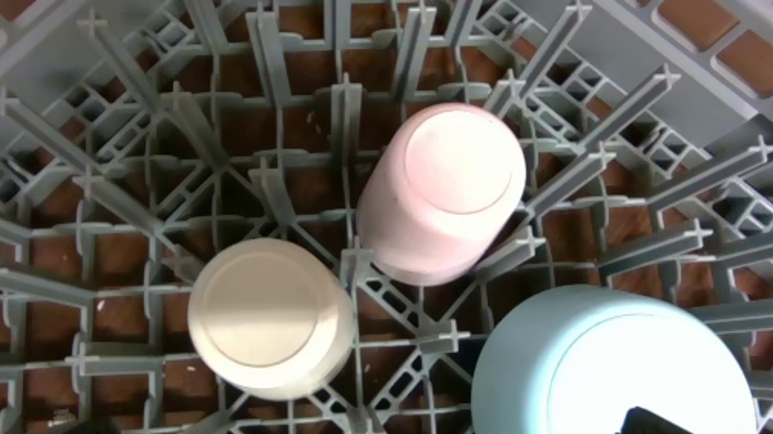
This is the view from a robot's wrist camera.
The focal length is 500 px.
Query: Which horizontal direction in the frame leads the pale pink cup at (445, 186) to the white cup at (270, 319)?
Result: left
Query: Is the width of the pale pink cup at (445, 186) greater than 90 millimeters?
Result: no
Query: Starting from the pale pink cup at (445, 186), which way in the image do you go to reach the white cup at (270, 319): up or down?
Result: down
